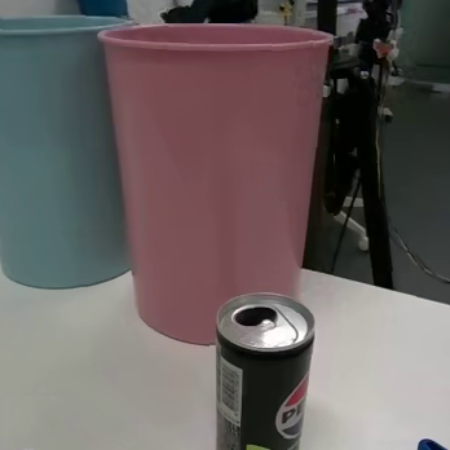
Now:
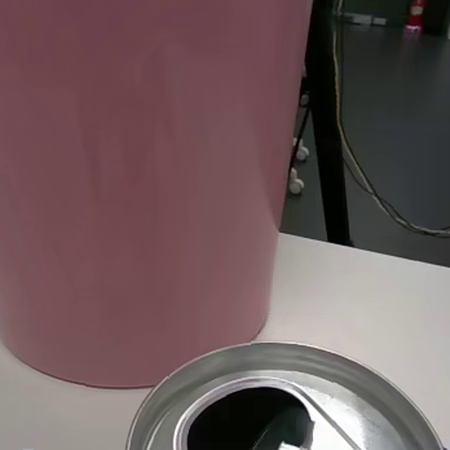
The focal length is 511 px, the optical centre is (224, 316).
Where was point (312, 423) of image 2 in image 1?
[277, 317]
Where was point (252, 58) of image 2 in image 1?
[280, 183]
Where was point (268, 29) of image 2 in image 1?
[287, 171]
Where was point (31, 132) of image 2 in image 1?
[181, 213]
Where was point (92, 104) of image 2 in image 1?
[208, 202]
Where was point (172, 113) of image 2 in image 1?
[242, 206]
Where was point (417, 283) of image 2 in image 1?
[393, 305]
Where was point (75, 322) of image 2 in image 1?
[187, 304]
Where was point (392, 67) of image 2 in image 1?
out of view
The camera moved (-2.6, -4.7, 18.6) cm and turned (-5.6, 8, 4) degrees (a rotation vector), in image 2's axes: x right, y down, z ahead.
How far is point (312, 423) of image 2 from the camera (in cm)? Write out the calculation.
Same point in image 1: (277, 317)
Lens distortion: small
Without the rotation = (277, 317) rotated by (5.6, -8, -4) degrees = (204, 266)
Disparity in y = 266 - 423 = -157 px
Pixels from centre = 266 - 316 = -50 px
Depth = (focal length * move down - pixels from centre * move ahead) / disparity = (511 * (-4.7) - (-50) * 18.6) / (-157) = (-2401.7 - (-930)) / (-157) = -1471.7 / (-157) = 9.4 cm
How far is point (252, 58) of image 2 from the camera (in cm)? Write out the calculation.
Same point in image 1: (280, 183)
Lens distortion: small
Without the rotation = (280, 183) rotated by (5.6, -8, -4) degrees = (198, 128)
Disparity in y = 128 - 58 = 70 px
Pixels from centre = 128 - 316 = -188 px
Depth = (focal length * move down - pixels from centre * move ahead) / disparity = (511 * (-4.7) - (-188) * 18.6) / 70 = (-2401.7 - (-3496.8)) / 70 = 1095.1 / 70 = 15.6 cm
